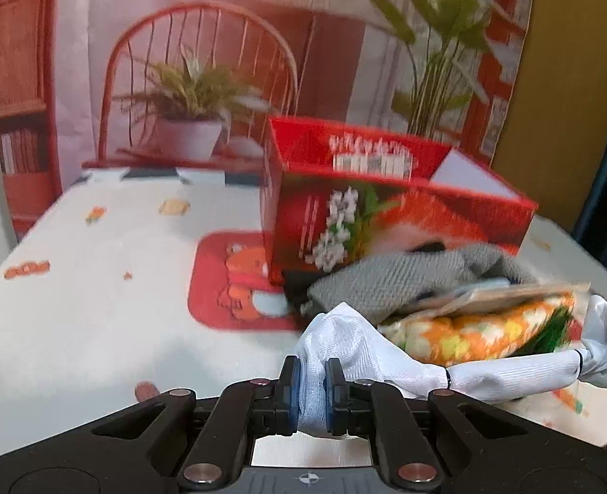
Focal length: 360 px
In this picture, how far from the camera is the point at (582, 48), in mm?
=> It's about 563 mm away.
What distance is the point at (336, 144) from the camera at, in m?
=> 0.509 m, roughly.
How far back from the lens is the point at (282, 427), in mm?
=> The depth is 91 mm.
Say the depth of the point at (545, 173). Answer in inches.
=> Maybe 28.8 in.
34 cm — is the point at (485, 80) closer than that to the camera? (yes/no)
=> no
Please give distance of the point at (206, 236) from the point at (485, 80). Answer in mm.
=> Close to 684 mm.
